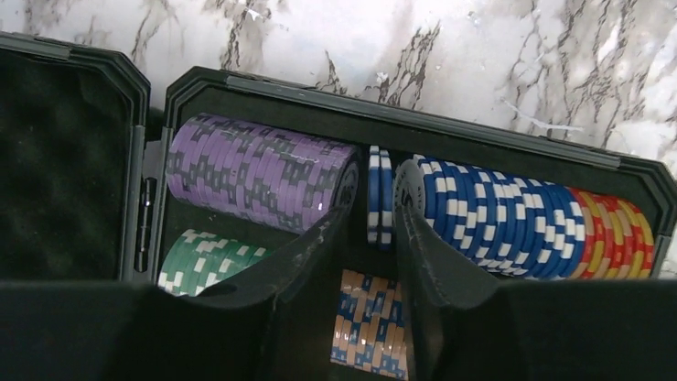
The lid at (76, 90) - right of the hand or not? Yes or no?
Answer: No
What is the remaining forward travel for the fingers to reach the lid at (76, 90)? (in mm) Roughly is fine.
Answer: Around 48 mm
